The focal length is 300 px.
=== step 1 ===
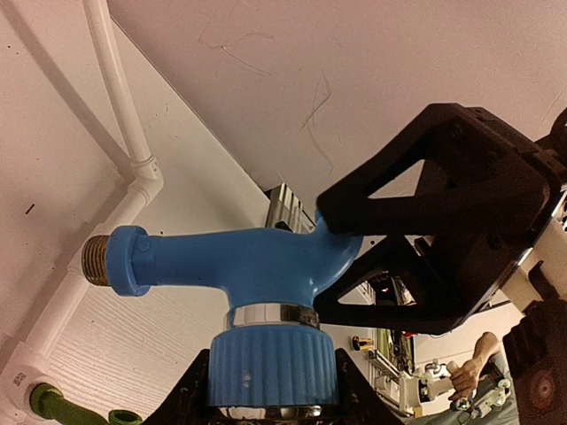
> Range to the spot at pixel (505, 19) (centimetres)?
33.1
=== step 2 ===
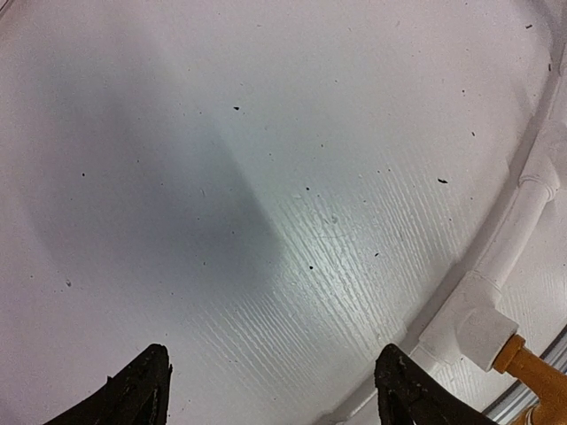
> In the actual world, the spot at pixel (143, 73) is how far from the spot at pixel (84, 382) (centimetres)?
21.9
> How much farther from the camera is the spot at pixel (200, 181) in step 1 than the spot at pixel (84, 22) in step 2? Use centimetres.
33.0
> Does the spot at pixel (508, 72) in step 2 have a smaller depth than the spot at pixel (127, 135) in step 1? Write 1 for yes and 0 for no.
1
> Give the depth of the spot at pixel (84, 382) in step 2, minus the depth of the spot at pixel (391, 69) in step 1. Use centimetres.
-27.8
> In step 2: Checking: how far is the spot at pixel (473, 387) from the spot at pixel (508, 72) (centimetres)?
28.9
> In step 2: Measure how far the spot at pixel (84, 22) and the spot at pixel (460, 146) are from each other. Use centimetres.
26.7
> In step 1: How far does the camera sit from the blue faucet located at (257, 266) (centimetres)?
8.8
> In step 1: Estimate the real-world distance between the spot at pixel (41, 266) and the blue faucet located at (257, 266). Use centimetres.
26.4
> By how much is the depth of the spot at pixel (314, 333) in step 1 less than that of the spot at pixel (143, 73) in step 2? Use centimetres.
8.0
